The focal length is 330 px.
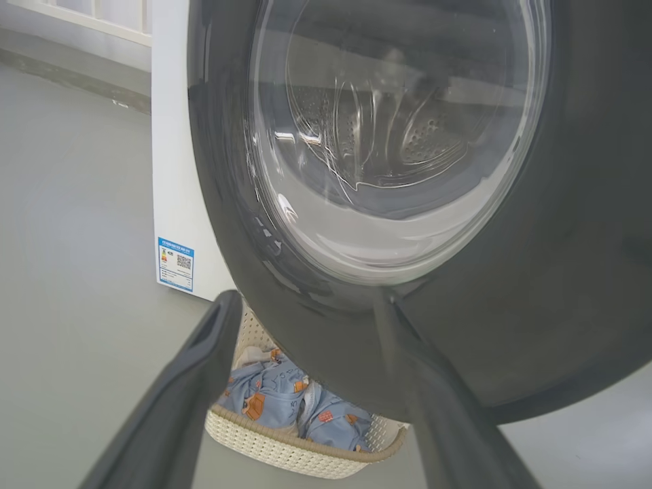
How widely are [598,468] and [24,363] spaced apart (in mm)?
1041

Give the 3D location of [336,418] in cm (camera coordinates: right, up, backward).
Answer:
(1.5, -23.9, -44.7)

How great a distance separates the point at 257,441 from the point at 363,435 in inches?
6.80

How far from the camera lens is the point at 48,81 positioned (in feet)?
4.170

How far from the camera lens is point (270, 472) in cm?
45.9

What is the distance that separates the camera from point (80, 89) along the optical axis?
129.1 centimetres

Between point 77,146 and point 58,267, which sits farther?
point 77,146

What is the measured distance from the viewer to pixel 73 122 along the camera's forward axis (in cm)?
107.8

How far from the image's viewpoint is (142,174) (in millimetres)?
955

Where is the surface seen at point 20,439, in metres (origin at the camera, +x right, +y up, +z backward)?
(-0.398, -0.253, -0.399)

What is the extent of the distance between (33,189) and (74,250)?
25.9cm

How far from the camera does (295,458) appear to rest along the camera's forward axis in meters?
0.414

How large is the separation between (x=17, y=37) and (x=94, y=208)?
116.3 centimetres

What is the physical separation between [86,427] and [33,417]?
7.1cm

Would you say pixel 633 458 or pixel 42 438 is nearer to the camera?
pixel 42 438

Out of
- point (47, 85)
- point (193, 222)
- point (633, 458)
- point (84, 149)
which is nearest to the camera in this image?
point (193, 222)

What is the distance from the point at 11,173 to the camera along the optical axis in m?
0.799

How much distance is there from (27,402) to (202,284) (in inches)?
11.75

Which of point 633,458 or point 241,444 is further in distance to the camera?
point 633,458

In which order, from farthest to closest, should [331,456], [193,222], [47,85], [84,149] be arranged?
[47,85]
[84,149]
[193,222]
[331,456]

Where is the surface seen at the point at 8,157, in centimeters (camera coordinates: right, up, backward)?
(-83.1, 23.0, -84.2)

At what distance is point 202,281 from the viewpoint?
0.612m

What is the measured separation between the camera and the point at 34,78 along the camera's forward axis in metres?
1.257
